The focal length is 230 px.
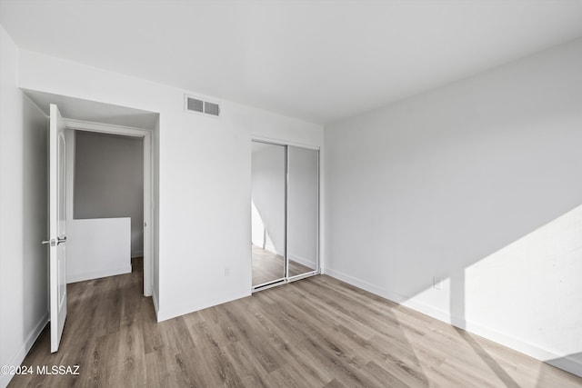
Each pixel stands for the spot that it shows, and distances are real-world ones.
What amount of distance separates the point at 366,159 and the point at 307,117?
1118mm

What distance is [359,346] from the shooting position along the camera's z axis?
2135mm

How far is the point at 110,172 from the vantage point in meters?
4.96

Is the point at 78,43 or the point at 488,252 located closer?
the point at 78,43

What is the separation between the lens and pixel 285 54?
6.64 ft

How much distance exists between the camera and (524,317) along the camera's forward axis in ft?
6.73

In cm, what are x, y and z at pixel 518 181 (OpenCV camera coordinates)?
(203, -11, 209)

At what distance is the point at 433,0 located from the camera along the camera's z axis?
1.46 meters

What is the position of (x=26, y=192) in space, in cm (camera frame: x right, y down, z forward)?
(-232, -2, 206)

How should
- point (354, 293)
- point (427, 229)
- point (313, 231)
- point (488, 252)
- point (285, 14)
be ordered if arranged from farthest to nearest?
point (313, 231), point (354, 293), point (427, 229), point (488, 252), point (285, 14)

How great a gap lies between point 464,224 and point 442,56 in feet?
5.37

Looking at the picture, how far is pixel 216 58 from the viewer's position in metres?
2.11

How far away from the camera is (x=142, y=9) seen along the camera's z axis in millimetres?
1526

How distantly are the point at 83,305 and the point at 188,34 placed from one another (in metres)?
3.30

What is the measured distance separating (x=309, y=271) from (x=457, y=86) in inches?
127

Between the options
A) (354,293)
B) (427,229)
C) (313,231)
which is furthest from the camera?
(313,231)

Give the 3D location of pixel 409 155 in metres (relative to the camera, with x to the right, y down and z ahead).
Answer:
(1.47, -0.47, 2.91)

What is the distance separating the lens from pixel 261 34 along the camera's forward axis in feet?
5.83

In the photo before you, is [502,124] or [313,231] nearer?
[502,124]

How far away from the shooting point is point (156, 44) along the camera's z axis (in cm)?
189

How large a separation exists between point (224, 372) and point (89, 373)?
102 cm

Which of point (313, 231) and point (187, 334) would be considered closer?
point (187, 334)

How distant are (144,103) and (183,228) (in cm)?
141
